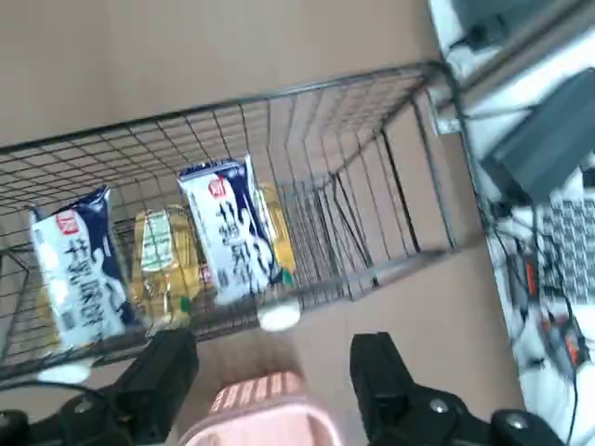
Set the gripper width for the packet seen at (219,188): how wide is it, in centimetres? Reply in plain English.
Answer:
From the image, the width of the packet seen at (219,188) is estimated at 3.8 cm.
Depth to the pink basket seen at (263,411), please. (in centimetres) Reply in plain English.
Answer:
Seen from the camera, the pink basket seen at (263,411) lies at a depth of 41.3 cm.
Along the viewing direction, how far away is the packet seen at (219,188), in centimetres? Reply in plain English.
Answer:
From the lens, the packet seen at (219,188) is about 22.4 cm away.
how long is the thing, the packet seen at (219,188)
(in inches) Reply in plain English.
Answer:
The span of the packet seen at (219,188) along its longest direction is 3.4 in.
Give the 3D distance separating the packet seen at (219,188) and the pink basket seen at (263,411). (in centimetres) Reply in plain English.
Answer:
A straight line from the packet seen at (219,188) to the pink basket seen at (263,411) would be 30.4 cm long.
